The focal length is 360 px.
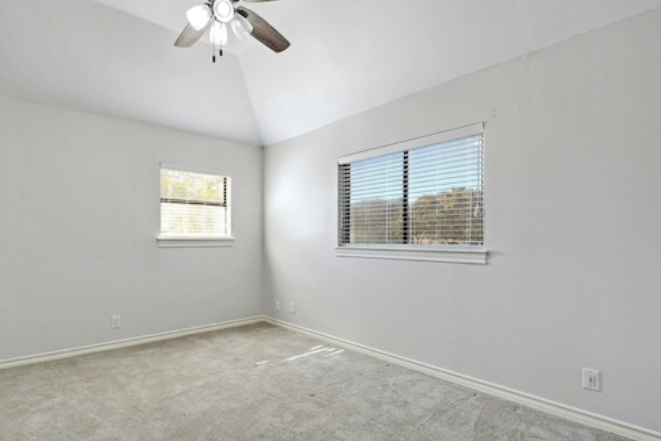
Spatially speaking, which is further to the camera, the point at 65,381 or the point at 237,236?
the point at 237,236

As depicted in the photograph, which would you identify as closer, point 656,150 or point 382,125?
point 656,150

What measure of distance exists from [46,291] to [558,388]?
14.1 ft

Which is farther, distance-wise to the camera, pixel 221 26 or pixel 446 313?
pixel 446 313

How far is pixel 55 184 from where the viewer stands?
3.33 m

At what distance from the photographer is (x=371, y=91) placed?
141 inches

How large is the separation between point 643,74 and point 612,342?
1.59 metres

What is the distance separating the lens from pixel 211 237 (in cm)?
449

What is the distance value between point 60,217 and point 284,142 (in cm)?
266

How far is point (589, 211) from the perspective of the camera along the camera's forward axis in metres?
2.47

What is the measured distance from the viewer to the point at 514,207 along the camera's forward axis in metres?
2.79

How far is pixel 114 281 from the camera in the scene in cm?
367

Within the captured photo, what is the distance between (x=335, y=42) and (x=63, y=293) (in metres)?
3.49

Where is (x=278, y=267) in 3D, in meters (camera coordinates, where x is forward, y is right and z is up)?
(4.79, -0.72, -0.64)

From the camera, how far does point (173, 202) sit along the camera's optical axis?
4.26 metres

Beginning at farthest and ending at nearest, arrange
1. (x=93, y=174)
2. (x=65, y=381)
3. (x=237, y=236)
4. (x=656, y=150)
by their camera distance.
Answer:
(x=237, y=236) > (x=93, y=174) > (x=65, y=381) > (x=656, y=150)

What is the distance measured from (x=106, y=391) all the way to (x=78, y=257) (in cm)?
151

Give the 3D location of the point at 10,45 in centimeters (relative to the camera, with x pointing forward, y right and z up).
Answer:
(284, -261, 142)

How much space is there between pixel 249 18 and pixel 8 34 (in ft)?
6.94

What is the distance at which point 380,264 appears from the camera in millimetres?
3620

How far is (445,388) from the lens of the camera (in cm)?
287

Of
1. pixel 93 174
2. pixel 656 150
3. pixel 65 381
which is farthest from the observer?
pixel 93 174

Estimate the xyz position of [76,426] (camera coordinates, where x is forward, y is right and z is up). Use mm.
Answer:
(2063, -1582, -1284)
